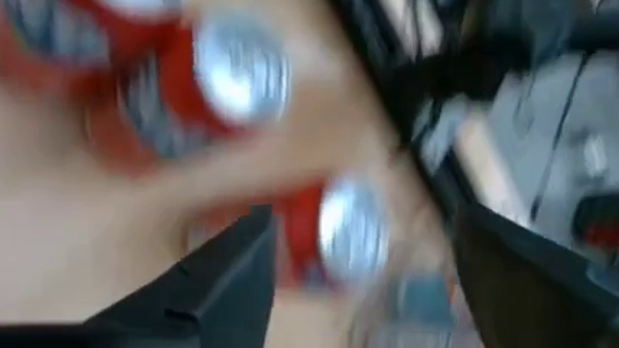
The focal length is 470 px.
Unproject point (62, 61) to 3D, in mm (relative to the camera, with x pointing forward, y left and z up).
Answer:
(211, 112, 51)

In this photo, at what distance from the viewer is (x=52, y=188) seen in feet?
0.831

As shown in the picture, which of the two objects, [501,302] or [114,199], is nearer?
[501,302]

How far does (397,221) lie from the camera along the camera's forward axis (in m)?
0.454

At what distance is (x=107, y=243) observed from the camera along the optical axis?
268mm

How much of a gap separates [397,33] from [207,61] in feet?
1.113

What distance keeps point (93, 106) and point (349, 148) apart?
231mm

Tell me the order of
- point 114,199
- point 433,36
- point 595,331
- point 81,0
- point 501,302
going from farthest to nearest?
point 433,36 → point 114,199 → point 81,0 → point 501,302 → point 595,331

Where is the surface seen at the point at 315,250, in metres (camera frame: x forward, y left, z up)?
(0.218, -0.003, -0.035)

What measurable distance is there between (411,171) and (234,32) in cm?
32.6

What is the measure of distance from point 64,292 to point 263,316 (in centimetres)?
20.0

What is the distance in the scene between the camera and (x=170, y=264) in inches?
11.50

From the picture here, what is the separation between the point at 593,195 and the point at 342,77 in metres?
2.805

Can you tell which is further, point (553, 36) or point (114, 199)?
point (553, 36)

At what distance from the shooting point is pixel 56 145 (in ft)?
0.848

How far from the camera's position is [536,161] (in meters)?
2.439

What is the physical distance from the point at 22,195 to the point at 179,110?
0.106 m

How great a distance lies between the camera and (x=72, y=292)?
25.2 centimetres

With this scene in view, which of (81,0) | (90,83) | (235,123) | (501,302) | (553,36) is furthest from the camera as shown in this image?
(553,36)

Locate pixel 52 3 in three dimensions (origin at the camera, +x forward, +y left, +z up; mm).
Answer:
(182, 102, 67)

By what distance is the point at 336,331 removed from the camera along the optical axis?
14.82 inches

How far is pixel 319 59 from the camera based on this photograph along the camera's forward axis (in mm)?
419

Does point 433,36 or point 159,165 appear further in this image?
point 433,36
